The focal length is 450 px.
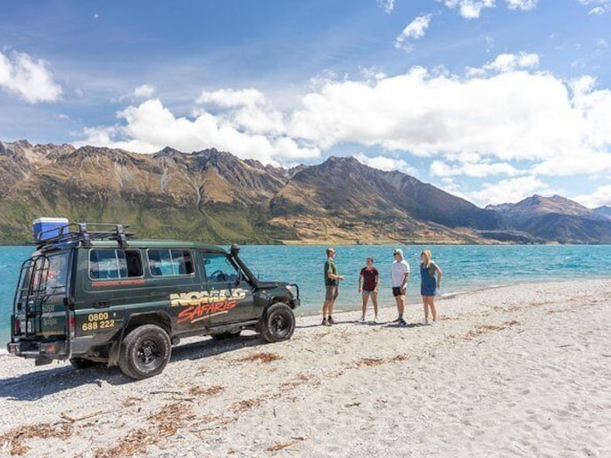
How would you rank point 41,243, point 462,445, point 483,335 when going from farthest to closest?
point 483,335
point 41,243
point 462,445

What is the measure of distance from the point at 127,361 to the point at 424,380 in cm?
606

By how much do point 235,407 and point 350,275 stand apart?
46080 mm

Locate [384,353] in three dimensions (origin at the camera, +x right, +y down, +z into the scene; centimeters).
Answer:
(205, 323, 1162)

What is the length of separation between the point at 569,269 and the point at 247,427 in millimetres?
63982

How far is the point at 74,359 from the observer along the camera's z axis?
10.6m

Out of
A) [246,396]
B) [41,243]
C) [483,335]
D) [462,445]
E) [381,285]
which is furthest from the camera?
[381,285]

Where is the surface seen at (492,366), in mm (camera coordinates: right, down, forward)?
(4004, 2953, 9642)

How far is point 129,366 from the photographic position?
9.35 meters

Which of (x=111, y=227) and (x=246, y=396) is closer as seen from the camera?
(x=246, y=396)

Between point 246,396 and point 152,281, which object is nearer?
point 246,396

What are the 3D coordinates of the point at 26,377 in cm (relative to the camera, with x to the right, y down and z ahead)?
(-718, 382, 1140)

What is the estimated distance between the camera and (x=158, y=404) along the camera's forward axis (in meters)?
8.13

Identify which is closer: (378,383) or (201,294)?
(378,383)

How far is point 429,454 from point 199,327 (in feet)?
22.7

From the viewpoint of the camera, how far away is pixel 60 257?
9.13 metres

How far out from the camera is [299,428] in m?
6.64

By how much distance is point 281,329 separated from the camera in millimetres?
13406

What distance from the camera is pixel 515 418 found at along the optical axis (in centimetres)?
655

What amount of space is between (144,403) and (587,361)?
922cm

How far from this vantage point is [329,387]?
8.71 m

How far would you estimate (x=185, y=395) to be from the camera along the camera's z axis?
861 centimetres

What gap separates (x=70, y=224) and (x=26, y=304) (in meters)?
1.92
